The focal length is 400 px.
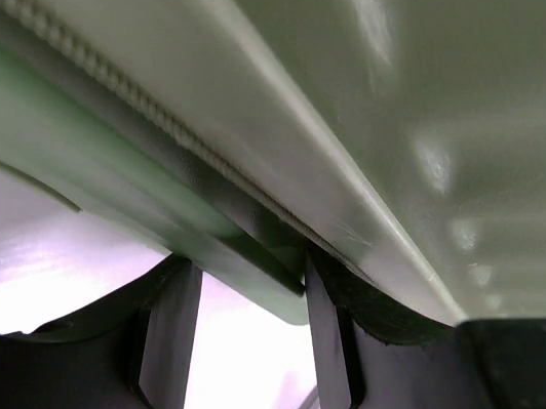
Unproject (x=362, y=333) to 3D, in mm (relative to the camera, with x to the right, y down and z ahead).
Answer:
(15, 21, 66)

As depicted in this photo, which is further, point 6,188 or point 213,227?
point 6,188

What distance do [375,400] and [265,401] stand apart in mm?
266

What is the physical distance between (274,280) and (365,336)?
7.0 cm

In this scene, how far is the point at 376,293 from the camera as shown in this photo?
0.307 feet

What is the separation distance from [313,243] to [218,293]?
0.136 meters

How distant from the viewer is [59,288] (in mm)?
161

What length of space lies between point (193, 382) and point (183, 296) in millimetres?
144

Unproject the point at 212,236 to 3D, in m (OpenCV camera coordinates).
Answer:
(-0.016, 0.009, 0.107)

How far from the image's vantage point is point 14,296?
0.481 feet

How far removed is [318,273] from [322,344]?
0.019m

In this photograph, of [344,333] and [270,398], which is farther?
[270,398]

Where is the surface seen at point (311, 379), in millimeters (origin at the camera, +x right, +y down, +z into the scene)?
(35, 162, 370)

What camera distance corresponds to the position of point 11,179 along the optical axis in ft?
0.480

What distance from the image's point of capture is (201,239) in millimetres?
110

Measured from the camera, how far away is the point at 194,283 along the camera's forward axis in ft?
0.427

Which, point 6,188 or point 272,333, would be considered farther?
point 272,333

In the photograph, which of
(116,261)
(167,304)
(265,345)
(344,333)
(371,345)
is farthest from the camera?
(265,345)

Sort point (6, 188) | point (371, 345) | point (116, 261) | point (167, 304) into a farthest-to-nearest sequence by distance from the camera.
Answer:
point (116, 261) > point (6, 188) > point (167, 304) > point (371, 345)

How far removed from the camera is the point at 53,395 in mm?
51

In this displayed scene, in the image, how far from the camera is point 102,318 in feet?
0.252

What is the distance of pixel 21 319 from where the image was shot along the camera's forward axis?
0.149 metres
